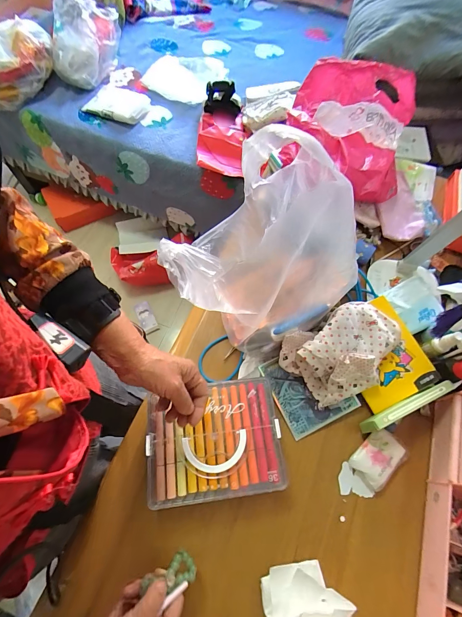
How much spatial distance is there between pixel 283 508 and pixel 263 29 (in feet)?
6.650

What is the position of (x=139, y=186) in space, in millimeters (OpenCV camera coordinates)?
(-394, -524, 1289)

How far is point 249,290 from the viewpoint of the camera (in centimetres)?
54.4

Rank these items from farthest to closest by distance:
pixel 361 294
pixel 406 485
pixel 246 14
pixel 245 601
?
pixel 246 14, pixel 361 294, pixel 406 485, pixel 245 601

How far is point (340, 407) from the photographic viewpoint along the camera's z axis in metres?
0.513

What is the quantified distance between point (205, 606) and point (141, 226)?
152.6 cm

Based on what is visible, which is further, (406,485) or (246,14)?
(246,14)

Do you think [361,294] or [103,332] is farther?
[361,294]

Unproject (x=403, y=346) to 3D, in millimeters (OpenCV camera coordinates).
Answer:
(308, 68, 523)

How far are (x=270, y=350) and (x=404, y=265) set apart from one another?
339 millimetres

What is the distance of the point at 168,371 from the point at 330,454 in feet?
1.074

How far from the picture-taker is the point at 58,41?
116.5cm

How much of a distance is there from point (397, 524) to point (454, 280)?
1.553 feet

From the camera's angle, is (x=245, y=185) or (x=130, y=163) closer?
(x=245, y=185)

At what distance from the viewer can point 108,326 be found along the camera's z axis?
33.6 cm

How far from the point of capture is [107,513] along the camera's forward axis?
0.472 meters

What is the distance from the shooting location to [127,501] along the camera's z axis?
1.544 feet

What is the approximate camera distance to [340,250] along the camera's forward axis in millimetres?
434

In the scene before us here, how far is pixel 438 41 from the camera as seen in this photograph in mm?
872

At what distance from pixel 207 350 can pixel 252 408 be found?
0.143 metres

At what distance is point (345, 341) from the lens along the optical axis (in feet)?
1.595

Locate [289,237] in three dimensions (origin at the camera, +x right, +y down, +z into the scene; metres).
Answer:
(0.088, -0.106, 0.446)

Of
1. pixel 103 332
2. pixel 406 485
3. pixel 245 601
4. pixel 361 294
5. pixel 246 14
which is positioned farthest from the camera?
pixel 246 14
